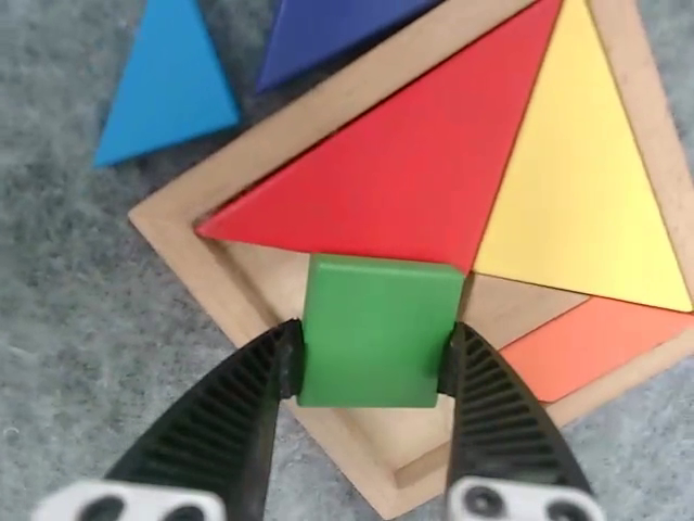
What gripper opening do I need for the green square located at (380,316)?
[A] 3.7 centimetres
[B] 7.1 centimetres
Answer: [A] 3.7 centimetres
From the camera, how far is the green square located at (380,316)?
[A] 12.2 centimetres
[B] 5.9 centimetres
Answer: [A] 12.2 centimetres
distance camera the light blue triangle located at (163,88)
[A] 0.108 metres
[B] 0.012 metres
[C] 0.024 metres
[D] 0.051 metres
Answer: [A] 0.108 metres
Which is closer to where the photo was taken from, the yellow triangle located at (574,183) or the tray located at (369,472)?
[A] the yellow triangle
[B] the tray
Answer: [A] the yellow triangle
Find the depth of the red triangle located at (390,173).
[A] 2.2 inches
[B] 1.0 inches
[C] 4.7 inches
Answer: [C] 4.7 inches
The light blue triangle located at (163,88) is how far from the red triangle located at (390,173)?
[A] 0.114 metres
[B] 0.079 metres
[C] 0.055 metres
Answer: [C] 0.055 metres
